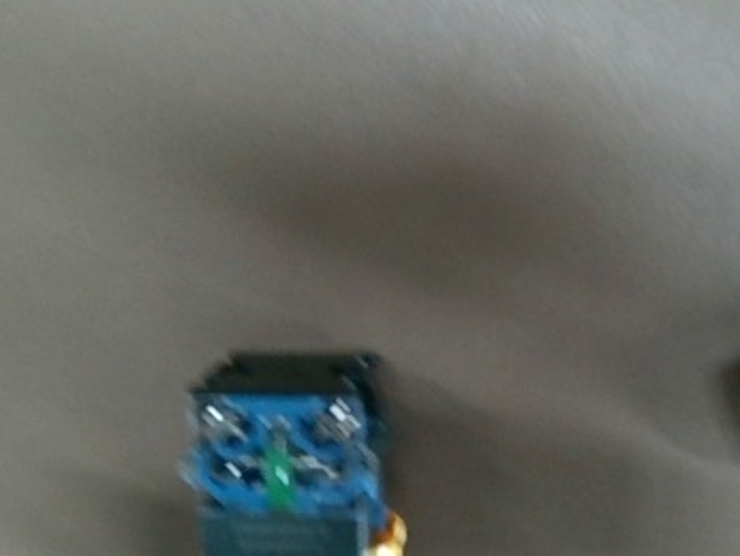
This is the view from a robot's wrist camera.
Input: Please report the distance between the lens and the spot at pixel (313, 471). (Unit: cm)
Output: about 15.8 centimetres
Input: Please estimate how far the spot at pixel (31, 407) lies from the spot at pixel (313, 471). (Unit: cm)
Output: about 7.3 centimetres
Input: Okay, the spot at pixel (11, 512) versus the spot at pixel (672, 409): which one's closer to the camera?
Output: the spot at pixel (672, 409)
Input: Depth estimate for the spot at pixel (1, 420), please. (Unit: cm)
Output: about 19.2 centimetres
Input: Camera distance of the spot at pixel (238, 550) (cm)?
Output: about 16.2 centimetres
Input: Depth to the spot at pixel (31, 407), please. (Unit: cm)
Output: about 19.1 centimetres
